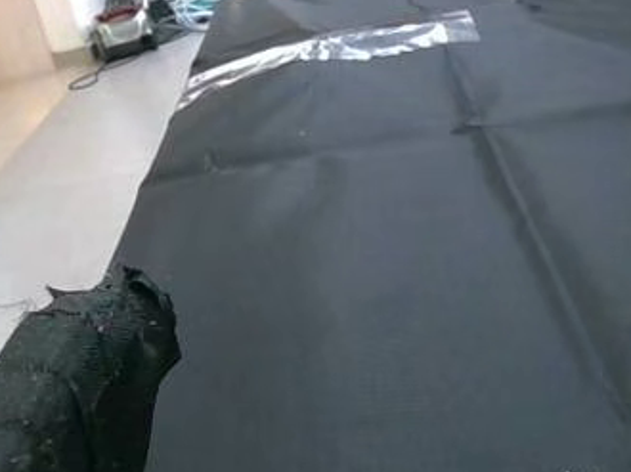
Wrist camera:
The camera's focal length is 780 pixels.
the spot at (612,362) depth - 7.1 inches
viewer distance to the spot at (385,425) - 7.1 inches
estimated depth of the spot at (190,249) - 10.5 inches
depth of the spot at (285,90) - 15.3 inches
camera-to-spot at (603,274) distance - 8.3 inches
